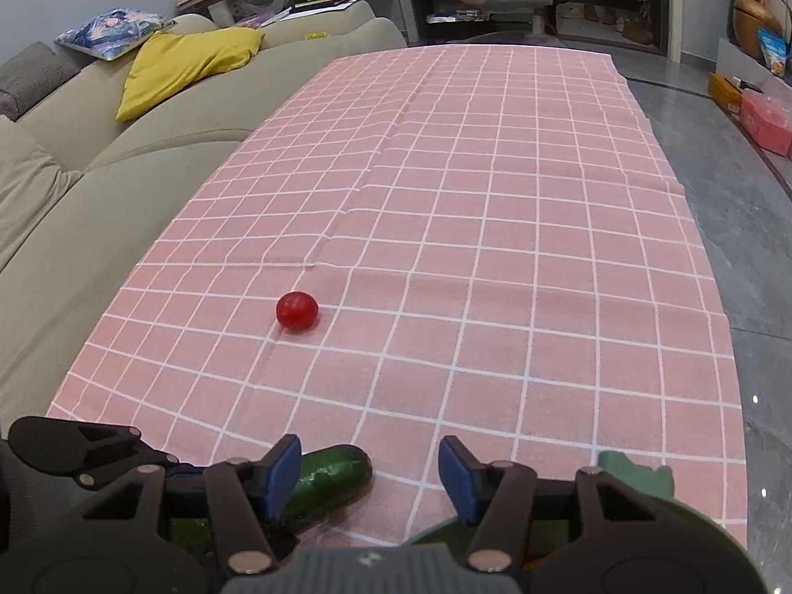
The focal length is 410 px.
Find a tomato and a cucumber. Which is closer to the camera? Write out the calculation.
Tomato: pixel (297, 310), depth ≈ 29.1 cm
Cucumber: pixel (328, 487), depth ≈ 20.1 cm
Comparison: 20.1 < 29.1
Answer: cucumber
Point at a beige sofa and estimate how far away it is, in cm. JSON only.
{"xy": [50, 198], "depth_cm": 66.6}
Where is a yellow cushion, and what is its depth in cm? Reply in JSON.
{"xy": [186, 62], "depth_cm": 90.3}
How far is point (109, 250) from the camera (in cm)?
48.2
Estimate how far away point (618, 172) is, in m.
0.339
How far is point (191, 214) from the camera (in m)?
0.461
